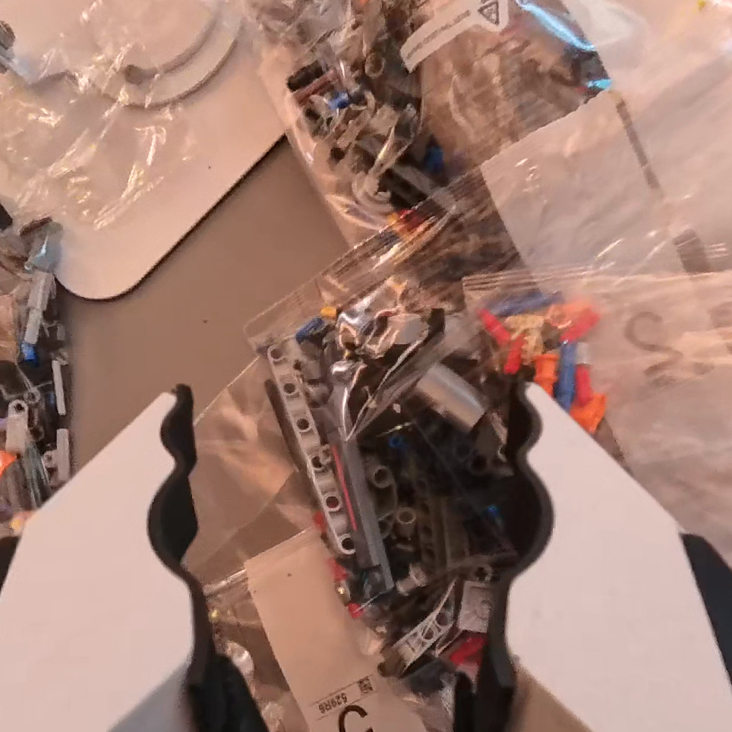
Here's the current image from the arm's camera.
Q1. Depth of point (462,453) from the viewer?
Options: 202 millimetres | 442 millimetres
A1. 202 millimetres

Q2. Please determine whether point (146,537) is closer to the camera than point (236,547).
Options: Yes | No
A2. Yes

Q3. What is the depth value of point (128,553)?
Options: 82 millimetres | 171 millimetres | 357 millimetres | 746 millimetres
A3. 82 millimetres

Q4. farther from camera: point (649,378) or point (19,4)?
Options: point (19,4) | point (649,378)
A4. point (19,4)

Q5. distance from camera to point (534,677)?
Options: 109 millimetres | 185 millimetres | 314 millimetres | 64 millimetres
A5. 64 millimetres

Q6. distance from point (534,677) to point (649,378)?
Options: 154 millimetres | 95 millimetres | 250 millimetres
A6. 154 millimetres

